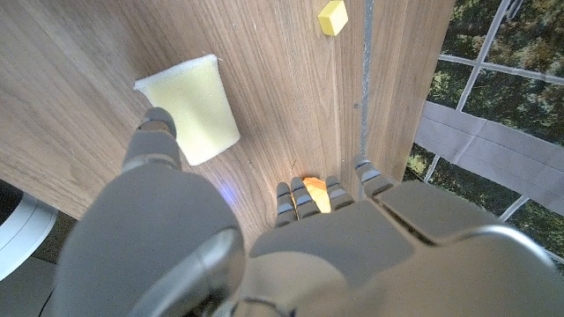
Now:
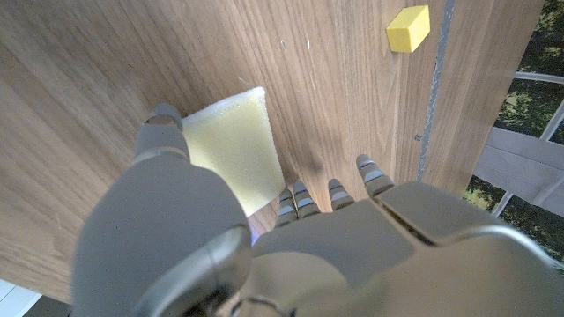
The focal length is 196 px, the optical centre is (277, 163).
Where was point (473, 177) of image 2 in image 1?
[414, 144]
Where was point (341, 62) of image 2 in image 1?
[283, 41]
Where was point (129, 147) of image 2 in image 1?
[122, 100]
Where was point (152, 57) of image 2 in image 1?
[137, 34]
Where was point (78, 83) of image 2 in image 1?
[86, 51]
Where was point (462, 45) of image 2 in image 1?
[385, 30]
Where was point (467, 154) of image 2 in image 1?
[405, 123]
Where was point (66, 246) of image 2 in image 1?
[79, 174]
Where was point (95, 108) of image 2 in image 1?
[98, 70]
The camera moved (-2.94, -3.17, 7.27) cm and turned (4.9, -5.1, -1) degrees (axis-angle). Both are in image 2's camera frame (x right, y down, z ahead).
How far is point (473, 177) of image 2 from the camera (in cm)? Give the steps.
Same point in image 1: (414, 144)
Lens distortion: small
Without the rotation = (414, 144) rotated by (-4.9, 5.1, 1) degrees = (441, 163)
Parallax in x = 441 - 473 = -32 px
Pixels from centre = 441 - 277 = 164 px
Depth = (focal length · move right - pixels from centre · move ahead) / parallax = (196 · (-2.94) - 164 · 7.27) / (-32) = (-576.24 - 1192.28) / (-32) = -1768.52 / (-32) = 55.3 cm
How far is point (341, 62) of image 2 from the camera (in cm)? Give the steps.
Same point in image 1: (283, 41)
Lens distortion: small, but non-square pixels can throw off triangulation
Estimated depth ≈ 19.0 cm
